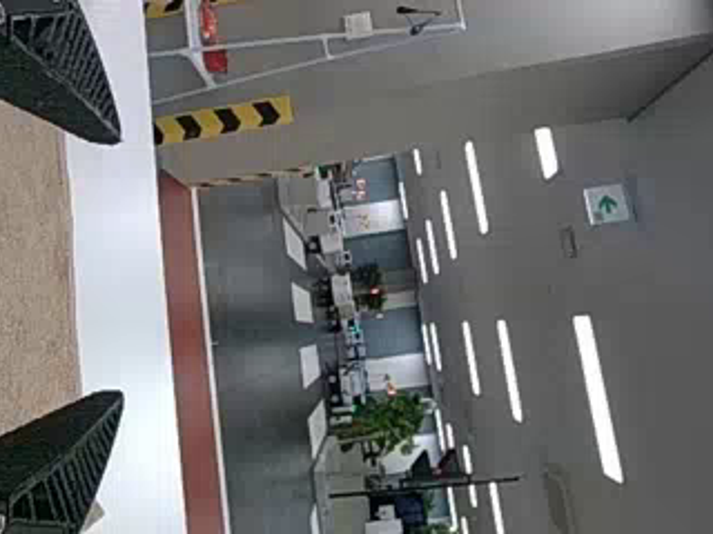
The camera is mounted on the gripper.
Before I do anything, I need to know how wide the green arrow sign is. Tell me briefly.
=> roughly 0.23 meters
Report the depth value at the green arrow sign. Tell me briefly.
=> Approximately 2.87 meters.
